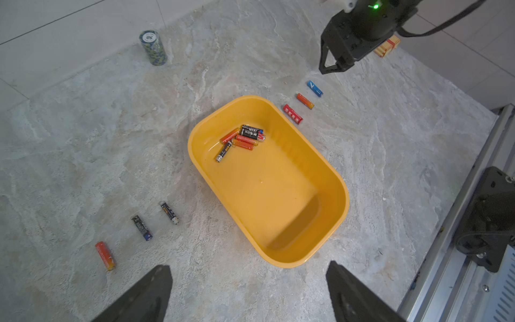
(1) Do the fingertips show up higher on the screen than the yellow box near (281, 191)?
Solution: Nope
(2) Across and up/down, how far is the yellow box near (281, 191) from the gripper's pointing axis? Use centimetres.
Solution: 5.3 cm right, 9.4 cm down
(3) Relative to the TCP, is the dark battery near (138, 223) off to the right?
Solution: Nope
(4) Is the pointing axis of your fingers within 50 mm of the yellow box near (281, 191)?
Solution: Nope
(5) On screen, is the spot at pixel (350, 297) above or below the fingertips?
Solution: Below
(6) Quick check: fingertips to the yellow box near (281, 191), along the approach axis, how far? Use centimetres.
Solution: 20.4 cm
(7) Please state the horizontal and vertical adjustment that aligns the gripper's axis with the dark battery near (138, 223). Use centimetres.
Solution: 17.5 cm left, 11.1 cm down
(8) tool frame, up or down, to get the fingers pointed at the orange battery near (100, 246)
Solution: Down
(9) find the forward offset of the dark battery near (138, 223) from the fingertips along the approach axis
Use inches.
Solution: 5.9 in
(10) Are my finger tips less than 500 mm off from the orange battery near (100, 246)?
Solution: Yep
